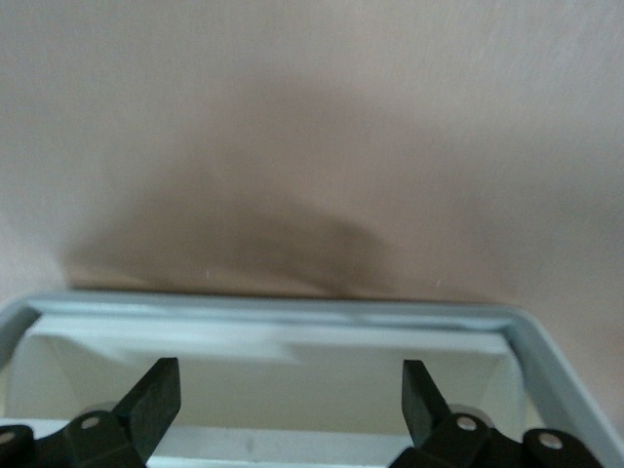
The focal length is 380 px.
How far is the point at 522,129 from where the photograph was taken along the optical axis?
157 millimetres

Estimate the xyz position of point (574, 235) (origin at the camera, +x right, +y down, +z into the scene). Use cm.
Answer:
(12.6, -0.1, 18.1)

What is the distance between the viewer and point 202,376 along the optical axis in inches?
8.34

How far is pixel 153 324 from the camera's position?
0.653ft

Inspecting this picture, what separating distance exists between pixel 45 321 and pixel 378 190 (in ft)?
0.611

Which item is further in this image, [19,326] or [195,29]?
[19,326]

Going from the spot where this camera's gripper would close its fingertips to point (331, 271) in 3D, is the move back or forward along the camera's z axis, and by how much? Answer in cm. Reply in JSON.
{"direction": "forward", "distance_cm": 3.6}

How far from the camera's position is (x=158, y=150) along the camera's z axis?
172 mm

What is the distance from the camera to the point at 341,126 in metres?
0.161

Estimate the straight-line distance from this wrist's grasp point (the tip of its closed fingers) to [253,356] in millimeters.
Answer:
43

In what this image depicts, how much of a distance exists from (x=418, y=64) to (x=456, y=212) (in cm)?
6.9

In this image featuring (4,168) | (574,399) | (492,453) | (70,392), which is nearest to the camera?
(492,453)

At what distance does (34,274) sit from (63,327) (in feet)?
0.142

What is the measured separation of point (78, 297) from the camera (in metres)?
0.207

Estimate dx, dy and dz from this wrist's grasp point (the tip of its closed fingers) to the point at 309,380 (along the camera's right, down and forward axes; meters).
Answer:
(0.007, 0.018, 0.047)

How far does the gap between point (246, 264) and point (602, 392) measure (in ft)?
0.781

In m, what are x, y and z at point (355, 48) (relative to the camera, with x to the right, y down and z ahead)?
(0.016, -0.073, 0.145)

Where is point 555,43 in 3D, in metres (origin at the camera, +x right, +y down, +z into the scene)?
(0.090, -0.073, 0.140)

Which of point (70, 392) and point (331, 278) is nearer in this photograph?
point (331, 278)

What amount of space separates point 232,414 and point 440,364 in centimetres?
12.9

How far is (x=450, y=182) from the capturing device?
17.1 centimetres

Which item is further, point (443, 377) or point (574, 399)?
point (443, 377)

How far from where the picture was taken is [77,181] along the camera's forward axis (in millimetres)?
183

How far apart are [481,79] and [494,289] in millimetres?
109

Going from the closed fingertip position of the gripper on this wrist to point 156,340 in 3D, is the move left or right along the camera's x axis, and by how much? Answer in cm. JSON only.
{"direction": "left", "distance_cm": 7.3}

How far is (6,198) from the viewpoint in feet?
0.627

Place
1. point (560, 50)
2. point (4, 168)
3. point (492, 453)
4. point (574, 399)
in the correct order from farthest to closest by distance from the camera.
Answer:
1. point (4, 168)
2. point (574, 399)
3. point (560, 50)
4. point (492, 453)
